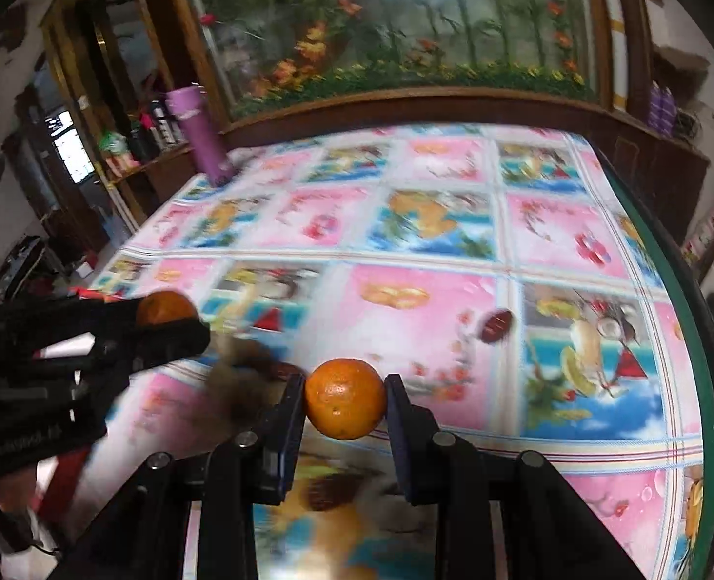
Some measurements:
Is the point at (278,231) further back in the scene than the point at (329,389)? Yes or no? yes
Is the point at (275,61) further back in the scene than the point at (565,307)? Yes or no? yes
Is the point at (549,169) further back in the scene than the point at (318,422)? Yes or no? yes
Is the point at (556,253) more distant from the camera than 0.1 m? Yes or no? yes
